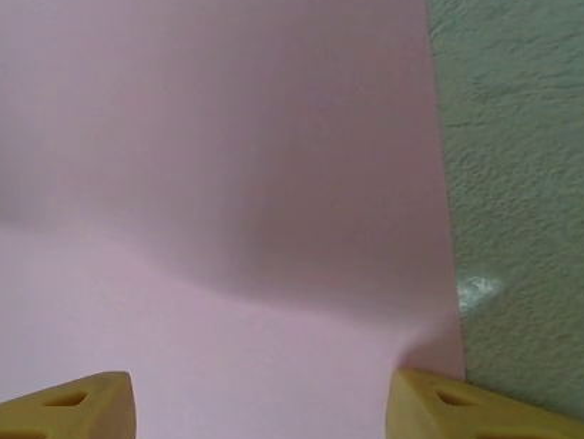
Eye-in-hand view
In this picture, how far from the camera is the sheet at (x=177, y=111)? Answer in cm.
Around 9.4 cm.
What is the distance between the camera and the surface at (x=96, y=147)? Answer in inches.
Around 4.3 in.
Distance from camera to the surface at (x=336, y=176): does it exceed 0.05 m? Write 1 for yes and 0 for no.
1
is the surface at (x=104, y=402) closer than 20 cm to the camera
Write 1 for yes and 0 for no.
1
